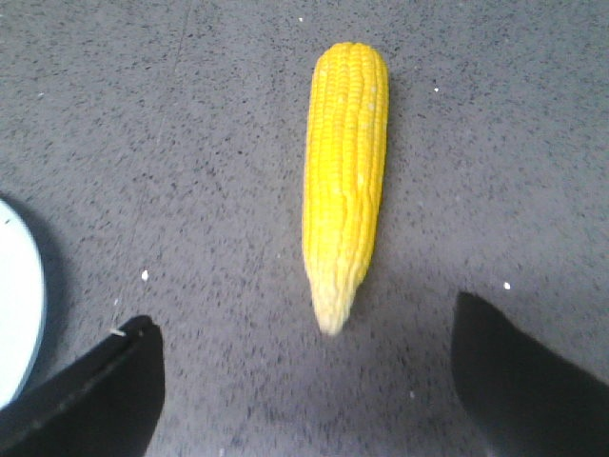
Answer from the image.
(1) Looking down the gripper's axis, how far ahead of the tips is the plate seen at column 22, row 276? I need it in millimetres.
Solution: Looks like 152 millimetres.
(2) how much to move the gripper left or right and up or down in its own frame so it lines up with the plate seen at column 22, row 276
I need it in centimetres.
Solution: Go 17.0 centimetres to the left and 6.1 centimetres down.
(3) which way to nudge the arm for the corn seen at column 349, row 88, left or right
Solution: Looks like right.
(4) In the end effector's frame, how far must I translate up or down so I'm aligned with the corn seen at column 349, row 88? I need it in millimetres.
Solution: The TCP, moving up or down in the gripper's own frame to center on the corn seen at column 349, row 88, needs to go 44 millimetres up.
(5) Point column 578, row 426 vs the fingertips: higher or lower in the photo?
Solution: In the photo, point column 578, row 426 appears lower than the fingertips.
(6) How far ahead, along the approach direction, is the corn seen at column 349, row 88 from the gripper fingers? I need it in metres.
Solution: 0.201 metres from the fingertips.
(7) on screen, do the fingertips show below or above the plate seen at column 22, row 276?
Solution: In the image, the fingertips are below the plate seen at column 22, row 276.
